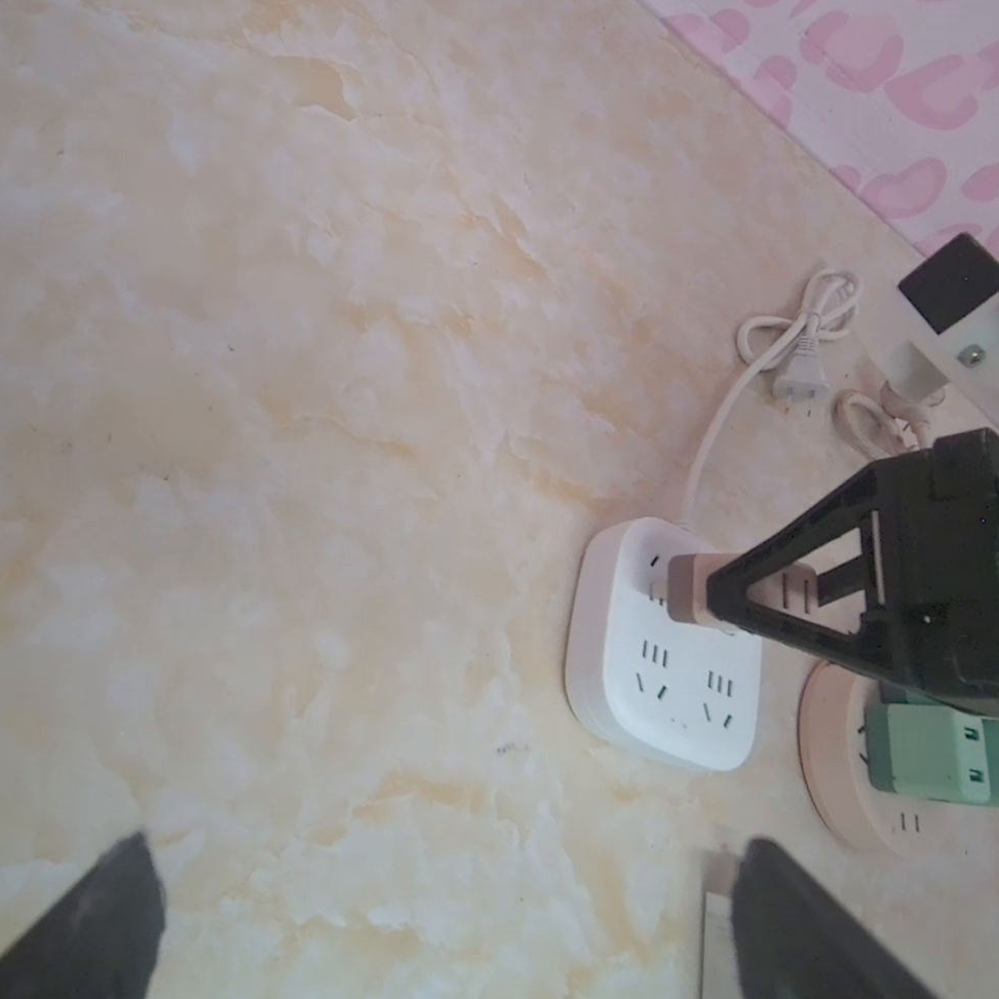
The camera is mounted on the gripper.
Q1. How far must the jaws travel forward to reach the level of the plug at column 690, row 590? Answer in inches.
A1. Approx. 6.9 inches.

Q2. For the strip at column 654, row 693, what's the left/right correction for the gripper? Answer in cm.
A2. Right 9.8 centimeters.

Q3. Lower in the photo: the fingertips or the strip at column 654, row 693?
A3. The fingertips.

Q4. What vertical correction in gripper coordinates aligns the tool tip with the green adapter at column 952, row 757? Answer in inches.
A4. Down 6.7 inches.

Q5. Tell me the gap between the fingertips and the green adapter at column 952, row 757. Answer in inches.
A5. Approx. 13.8 inches.

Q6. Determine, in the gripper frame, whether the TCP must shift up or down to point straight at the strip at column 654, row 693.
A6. Down.

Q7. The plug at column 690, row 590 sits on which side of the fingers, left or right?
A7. Right.

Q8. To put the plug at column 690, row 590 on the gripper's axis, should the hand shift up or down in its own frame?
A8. Down.

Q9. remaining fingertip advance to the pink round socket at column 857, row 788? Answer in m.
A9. Approx. 0.189 meters.

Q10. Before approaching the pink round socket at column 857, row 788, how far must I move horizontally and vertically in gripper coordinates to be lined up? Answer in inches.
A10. Right 8.7 inches, down 8.0 inches.

